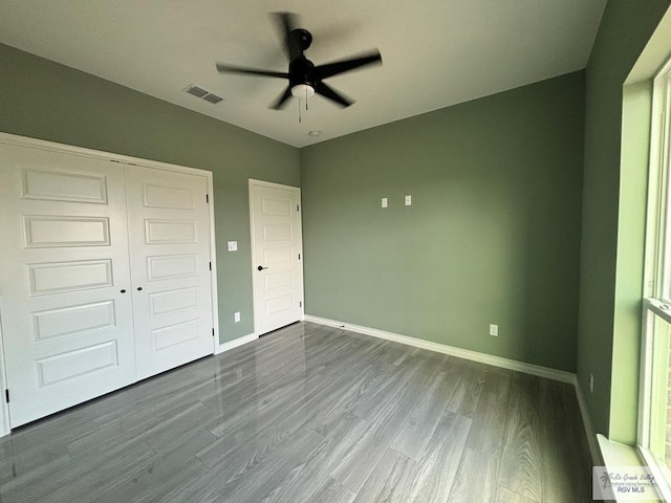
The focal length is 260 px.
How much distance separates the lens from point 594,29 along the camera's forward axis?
177 cm

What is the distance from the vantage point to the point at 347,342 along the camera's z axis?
3367 mm

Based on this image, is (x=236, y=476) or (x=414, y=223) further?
(x=414, y=223)

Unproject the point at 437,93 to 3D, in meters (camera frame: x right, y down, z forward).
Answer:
(1.01, -1.56, 2.58)

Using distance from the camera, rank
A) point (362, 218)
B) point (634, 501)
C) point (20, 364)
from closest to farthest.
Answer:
1. point (634, 501)
2. point (20, 364)
3. point (362, 218)

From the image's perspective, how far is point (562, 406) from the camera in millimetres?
2018

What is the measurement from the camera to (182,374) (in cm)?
265

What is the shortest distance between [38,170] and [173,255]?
1.14 metres

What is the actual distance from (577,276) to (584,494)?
5.34 feet

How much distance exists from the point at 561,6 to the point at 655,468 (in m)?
2.51

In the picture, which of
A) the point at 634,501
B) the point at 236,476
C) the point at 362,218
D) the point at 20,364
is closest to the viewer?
the point at 634,501

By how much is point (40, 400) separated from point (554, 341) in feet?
14.1

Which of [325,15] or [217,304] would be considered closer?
[325,15]

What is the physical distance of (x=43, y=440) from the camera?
1.80 meters

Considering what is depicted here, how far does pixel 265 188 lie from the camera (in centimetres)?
363

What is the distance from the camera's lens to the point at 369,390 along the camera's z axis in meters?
2.31

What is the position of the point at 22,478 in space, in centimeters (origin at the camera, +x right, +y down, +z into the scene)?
(-181, 132, 151)

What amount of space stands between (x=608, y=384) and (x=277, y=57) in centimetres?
302

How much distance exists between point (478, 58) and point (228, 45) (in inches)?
75.8

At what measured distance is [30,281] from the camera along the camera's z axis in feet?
6.35

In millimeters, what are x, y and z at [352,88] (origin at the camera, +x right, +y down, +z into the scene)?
(163, -1533, 2445)

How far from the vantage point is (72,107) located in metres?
2.10

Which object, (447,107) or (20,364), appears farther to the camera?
(447,107)
